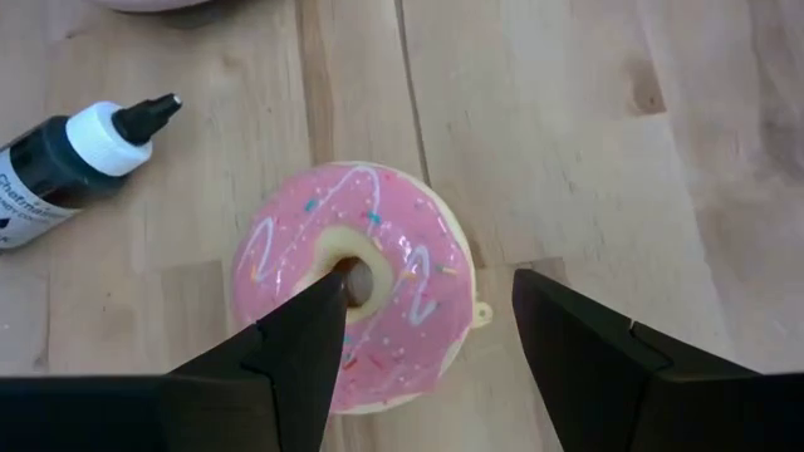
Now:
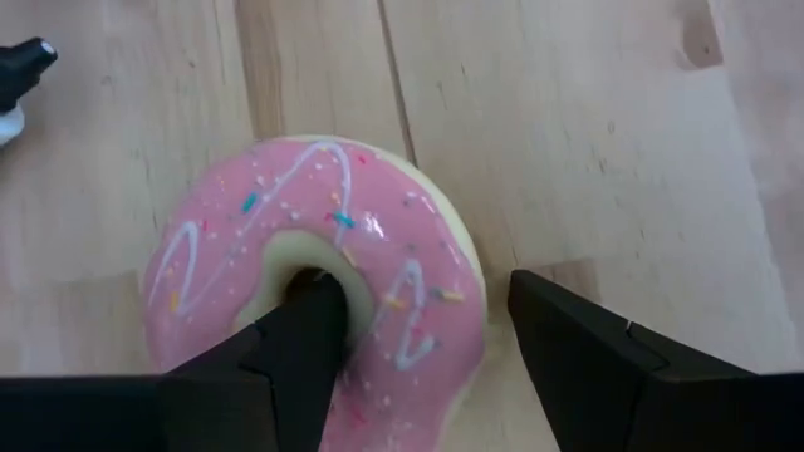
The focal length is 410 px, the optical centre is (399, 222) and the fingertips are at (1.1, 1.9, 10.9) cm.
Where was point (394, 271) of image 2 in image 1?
[408, 253]
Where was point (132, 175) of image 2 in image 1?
[222, 188]
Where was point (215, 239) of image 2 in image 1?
[285, 230]
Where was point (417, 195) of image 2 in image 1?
[425, 201]
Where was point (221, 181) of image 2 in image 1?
[292, 190]
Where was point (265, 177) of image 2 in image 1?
[321, 188]
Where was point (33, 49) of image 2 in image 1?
[168, 101]
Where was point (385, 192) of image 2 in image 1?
[402, 199]
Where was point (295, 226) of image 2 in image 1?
[340, 222]
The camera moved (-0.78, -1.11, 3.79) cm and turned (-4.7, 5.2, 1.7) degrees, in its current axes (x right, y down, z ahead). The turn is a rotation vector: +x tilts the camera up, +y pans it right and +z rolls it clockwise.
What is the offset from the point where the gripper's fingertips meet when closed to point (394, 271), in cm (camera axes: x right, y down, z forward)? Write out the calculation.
In image 1: (408, 253)
Lens distortion: small
Without the rotation = (408, 253) rotated by (4.7, -5.2, -1.7) degrees = (371, 220)
Disparity in y = 220 - 271 = -51 px
Pixels from centre = 220 - 222 = -2 px
Depth = (focal length * move down - pixels from centre * move ahead) / disparity = (410 * (-1.11) - (-2) * 3.79) / (-51) = (-455.1 - (-7.58)) / (-51) = -447.52 / (-51) = 8.8 cm
Right of the camera = (x - centre x) * depth / focal length = (394 - 399) * 8.8 / 410 = -0.1 cm
Down from the camera = (y - centre y) * depth / focal length = (271 - 222) * 8.8 / 410 = 1.1 cm
Offset = (right, down, depth) - fingertips = (-0.1, 1.1, 8.8) - (1.1, 1.9, 10.9) = (-1.2, -0.8, -2.1) cm
Between the fingers? maybe
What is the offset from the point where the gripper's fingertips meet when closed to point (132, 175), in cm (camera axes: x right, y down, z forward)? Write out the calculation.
In image 1: (222, 188)
Lens distortion: small
Without the rotation = (222, 188) rotated by (4.7, -5.2, -1.7) degrees = (172, 158)
Disparity in x = 172 - 132 = 40 px
Pixels from centre = 172 - 399 = -227 px
Depth = (focal length * move right - pixels from centre * move ahead) / disparity = (410 * (-0.78) - (-227) * 3.79) / 40 = (-319.8 - (-860.33)) / 40 = 540.53 / 40 = 13.5 cm
Right of the camera = (x - centre x) * depth / focal length = (132 - 399) * 13.5 / 410 = -8.8 cm
Down from the camera = (y - centre y) * depth / focal length = (175 - 222) * 13.5 / 410 = -1.5 cm
Offset = (right, down, depth) - fingertips = (-8.8, -1.5, 13.5) - (1.1, 1.9, 10.9) = (-9.9, -3.4, 2.6) cm
Between the fingers? no
